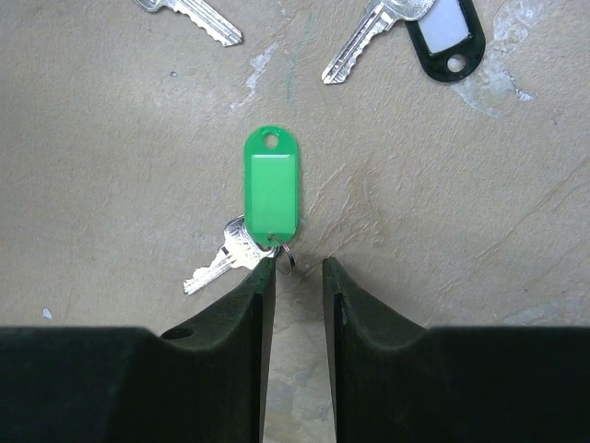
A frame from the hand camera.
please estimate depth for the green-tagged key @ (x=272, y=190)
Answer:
Depth: 0.148m.
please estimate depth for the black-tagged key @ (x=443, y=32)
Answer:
Depth: 0.127m.
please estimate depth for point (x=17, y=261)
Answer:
Depth: 0.181m.
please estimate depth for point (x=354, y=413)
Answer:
Depth: 0.069m.
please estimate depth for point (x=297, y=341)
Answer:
Depth: 0.168m.
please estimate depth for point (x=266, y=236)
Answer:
Depth: 0.152m.
